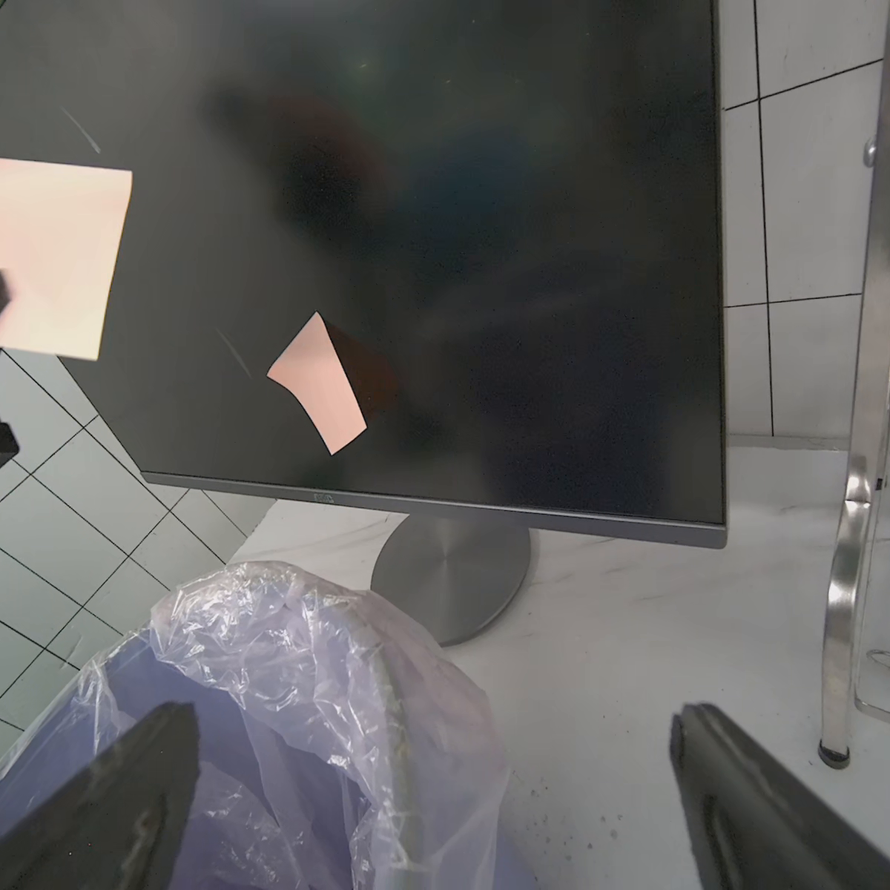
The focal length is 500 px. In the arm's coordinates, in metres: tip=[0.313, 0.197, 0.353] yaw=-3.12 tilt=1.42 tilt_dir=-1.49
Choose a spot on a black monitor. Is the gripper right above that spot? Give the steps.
Black monitor: pixel (434, 174)
Where the gripper would land: below the image
Error right in the image ≈ 0.021 m
Error up in the image ≈ 0.214 m
Image right, in the arm's axes = (cos(yaw), sin(yaw)) = (cos(-3.12), sin(-3.12)) = (-1.000, -0.022)
Image up, in the arm's axes = (-sin(yaw), cos(yaw)) = (0.022, -1.000)
Move = error right * image right + error up * image up = 0.021 * (-1.000, -0.022) + 0.214 * (0.022, -1.000) = (-0.016, -0.214) m
Goal = tip + move = (0.313, 0.197) + (-0.016, -0.214) = (0.297, -0.017) m
Distance to move = sqrt((-0.016)^2 + (-0.214)^2) = 0.215 m
Lined up (within 0.02 m)? 0.215 >= 0.02, so no
